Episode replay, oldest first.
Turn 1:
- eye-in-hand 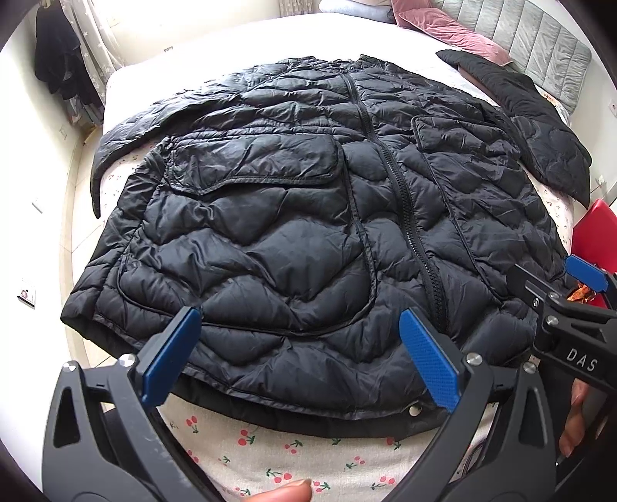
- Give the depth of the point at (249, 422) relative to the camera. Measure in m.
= 0.129
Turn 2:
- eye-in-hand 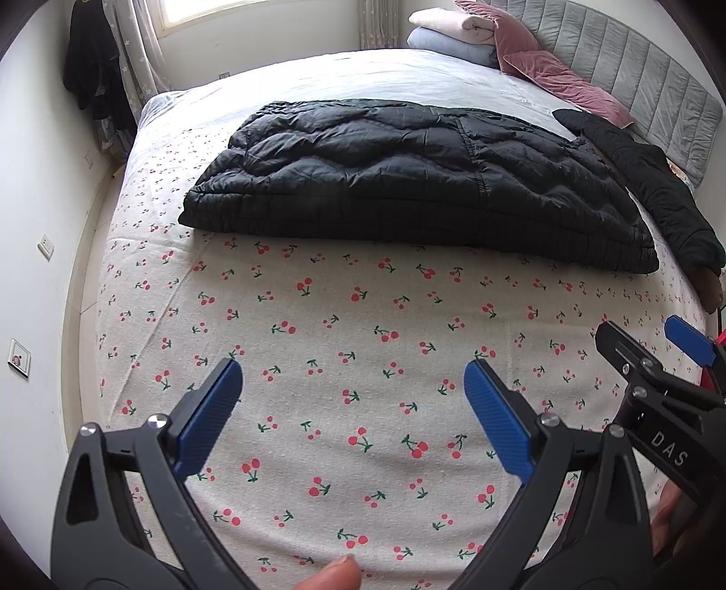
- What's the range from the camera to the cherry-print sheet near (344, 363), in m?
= 0.201
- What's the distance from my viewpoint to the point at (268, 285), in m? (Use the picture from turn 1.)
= 0.176
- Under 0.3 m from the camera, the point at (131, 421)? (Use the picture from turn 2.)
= Yes.
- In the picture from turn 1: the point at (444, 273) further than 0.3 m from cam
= No.
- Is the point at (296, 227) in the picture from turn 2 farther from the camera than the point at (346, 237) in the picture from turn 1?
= Yes.
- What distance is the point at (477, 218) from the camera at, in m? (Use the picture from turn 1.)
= 0.194
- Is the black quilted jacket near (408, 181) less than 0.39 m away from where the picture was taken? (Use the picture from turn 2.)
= Yes.
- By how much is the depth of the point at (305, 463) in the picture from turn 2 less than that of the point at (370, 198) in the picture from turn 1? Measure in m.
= 0.051
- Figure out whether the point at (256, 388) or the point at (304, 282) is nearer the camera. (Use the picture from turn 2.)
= point at (256, 388)
